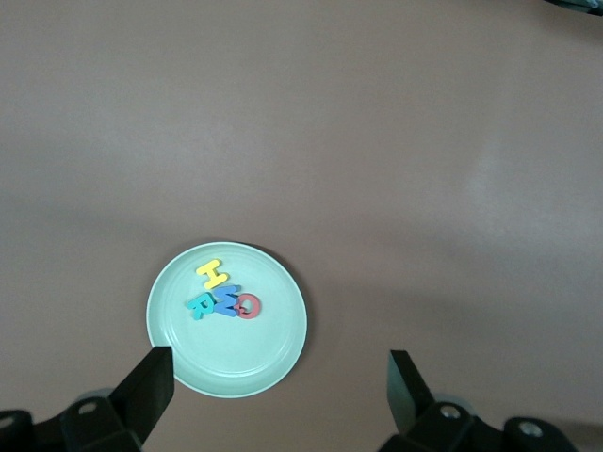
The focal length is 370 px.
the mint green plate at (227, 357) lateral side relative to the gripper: left
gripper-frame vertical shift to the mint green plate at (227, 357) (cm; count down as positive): 13.0
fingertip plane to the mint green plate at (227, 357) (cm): 29.9
